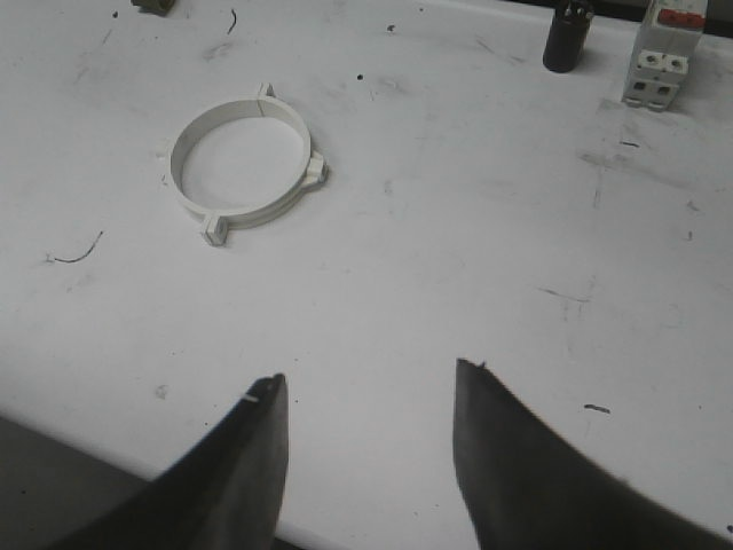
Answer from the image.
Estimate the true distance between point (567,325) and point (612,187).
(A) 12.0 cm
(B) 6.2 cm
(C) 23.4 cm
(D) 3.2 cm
(A)
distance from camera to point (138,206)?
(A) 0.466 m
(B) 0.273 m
(A)
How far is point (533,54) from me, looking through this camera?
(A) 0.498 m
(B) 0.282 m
(A)
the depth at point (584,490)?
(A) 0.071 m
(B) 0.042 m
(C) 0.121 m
(A)
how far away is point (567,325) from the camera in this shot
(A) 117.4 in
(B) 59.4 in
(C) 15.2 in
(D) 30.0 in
(C)
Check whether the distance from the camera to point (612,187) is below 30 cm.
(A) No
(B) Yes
(A)
